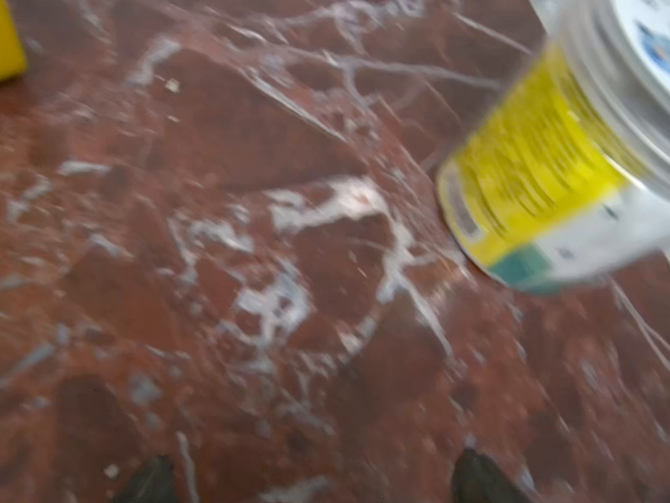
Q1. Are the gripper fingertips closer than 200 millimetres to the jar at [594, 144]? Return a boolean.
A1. True

